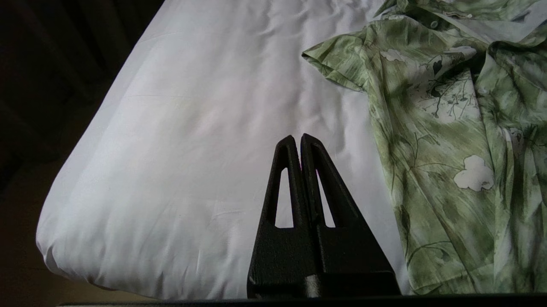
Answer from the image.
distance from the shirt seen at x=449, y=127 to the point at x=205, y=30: 40 centimeters
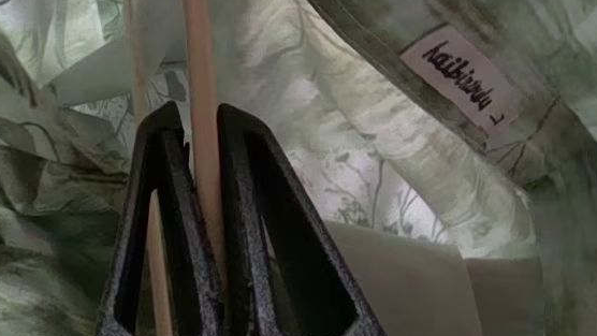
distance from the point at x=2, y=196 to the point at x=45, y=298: 7 centimeters
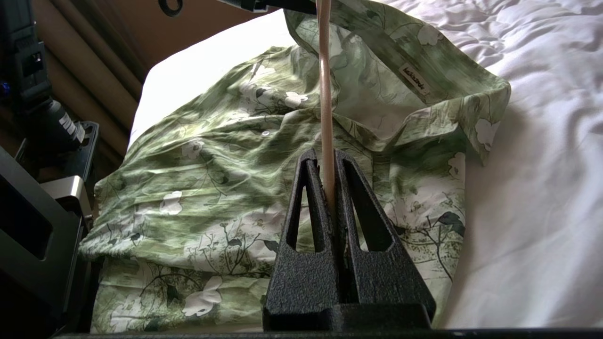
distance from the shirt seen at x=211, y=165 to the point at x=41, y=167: 44 centimeters
